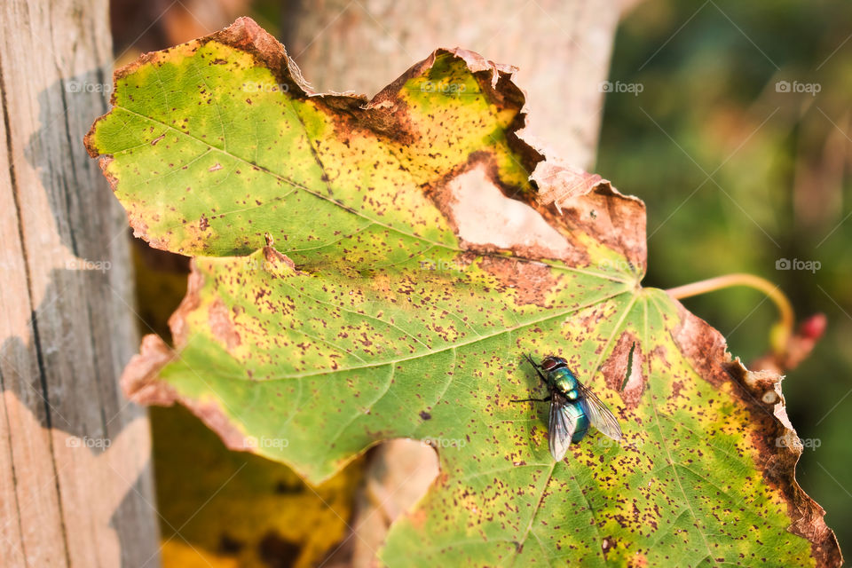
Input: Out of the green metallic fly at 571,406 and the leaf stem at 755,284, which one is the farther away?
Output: The leaf stem
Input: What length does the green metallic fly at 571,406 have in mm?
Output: 11 millimeters
